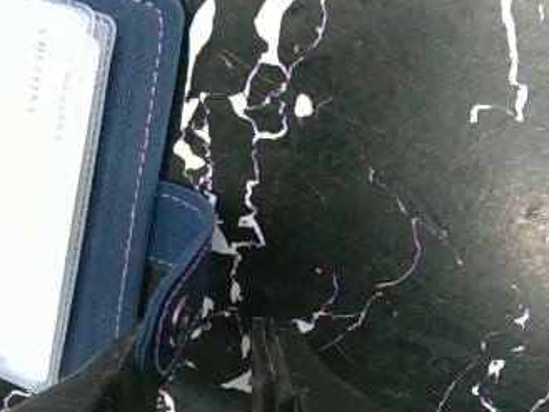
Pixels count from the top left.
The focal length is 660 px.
The image puts the point at x=4, y=142 at a depth of 150mm.
Seen from the camera, the point at x=319, y=94 lies at a depth of 140mm.
Measured point to point, the point at x=4, y=142 and the point at x=209, y=99 are 49mm apart.
Measured point to point, the point at x=396, y=204 and the point at x=319, y=94 are 29mm apart.
